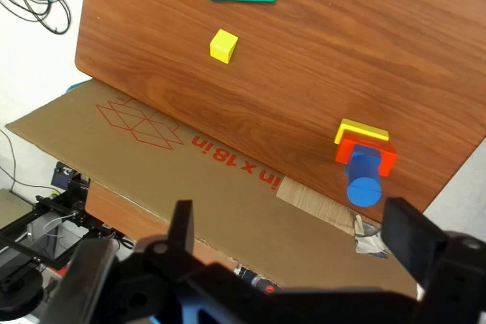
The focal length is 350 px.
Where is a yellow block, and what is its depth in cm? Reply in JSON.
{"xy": [224, 39], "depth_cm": 48.3}
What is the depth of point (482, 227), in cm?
123.9
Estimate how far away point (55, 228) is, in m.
2.03
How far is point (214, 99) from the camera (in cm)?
53.3
